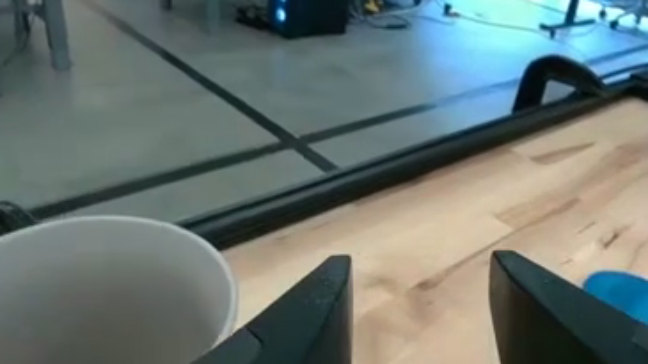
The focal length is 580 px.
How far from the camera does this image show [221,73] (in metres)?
3.05

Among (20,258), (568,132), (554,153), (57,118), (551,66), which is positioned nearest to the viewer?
(20,258)

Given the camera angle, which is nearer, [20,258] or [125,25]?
[20,258]

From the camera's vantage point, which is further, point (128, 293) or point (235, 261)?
point (235, 261)

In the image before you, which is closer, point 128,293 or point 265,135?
point 128,293

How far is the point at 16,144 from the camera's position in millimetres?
2221

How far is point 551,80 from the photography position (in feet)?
2.30

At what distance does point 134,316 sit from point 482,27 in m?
4.64

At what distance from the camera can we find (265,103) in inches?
108.91

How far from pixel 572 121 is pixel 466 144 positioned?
0.19 metres

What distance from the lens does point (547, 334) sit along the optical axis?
3.03 inches

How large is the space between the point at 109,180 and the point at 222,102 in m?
0.82

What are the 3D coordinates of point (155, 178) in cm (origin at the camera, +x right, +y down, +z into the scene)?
(-59.5, -1.3, 209.0)

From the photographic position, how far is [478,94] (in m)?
3.18

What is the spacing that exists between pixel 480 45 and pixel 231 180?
260.3cm

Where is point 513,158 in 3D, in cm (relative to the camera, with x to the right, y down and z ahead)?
(18.4, -2.2, 54.4)

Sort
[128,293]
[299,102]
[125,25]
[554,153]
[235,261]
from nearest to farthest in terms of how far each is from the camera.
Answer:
[128,293]
[235,261]
[554,153]
[299,102]
[125,25]

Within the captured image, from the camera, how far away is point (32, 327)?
0.779 ft

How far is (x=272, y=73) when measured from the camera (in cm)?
313.3

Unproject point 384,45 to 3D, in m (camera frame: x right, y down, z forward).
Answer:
(0.405, -0.909, 3.799)

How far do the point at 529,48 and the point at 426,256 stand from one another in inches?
161.59

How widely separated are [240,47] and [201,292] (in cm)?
336.0

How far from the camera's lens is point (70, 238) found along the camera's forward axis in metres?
0.24
